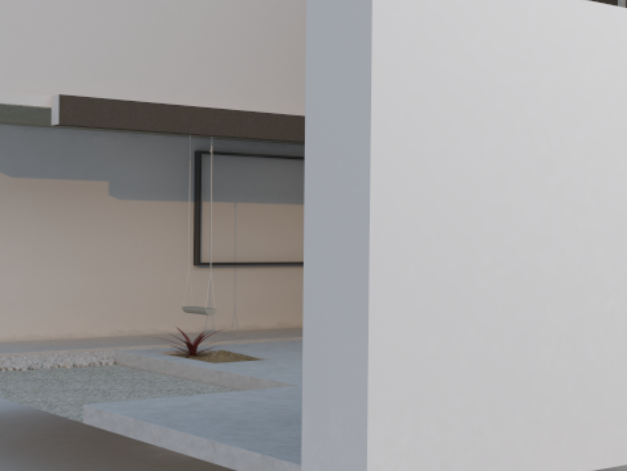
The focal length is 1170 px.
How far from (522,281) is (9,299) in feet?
25.0

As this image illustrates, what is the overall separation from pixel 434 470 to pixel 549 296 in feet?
3.47

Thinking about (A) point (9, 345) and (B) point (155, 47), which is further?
(B) point (155, 47)

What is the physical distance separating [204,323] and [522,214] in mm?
8156

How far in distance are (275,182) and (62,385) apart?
5.30m

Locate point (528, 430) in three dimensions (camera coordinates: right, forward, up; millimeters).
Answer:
(1030, 5559, -934)

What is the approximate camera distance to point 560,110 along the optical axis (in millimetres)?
5673

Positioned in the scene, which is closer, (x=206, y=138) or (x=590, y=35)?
(x=590, y=35)

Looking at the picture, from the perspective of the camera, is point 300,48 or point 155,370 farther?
point 300,48

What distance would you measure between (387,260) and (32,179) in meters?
7.78

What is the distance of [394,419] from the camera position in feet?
16.6

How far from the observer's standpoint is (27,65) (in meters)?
12.1

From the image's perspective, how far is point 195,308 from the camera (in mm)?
11483

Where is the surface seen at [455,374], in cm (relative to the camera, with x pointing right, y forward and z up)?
(64, 528, -63)

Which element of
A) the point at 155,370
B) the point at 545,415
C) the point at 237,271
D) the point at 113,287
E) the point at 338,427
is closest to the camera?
the point at 338,427

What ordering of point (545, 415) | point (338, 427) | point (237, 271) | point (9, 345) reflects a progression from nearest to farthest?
point (338, 427) < point (545, 415) < point (9, 345) < point (237, 271)

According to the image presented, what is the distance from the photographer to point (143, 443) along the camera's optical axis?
10132 millimetres

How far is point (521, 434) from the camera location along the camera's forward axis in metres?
5.54

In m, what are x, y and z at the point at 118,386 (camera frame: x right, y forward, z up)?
(-1.48, 8.97, -1.15)

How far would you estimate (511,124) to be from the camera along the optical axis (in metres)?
5.47

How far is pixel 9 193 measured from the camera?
12.0 m

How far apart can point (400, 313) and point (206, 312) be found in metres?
6.41

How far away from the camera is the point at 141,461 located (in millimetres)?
9366
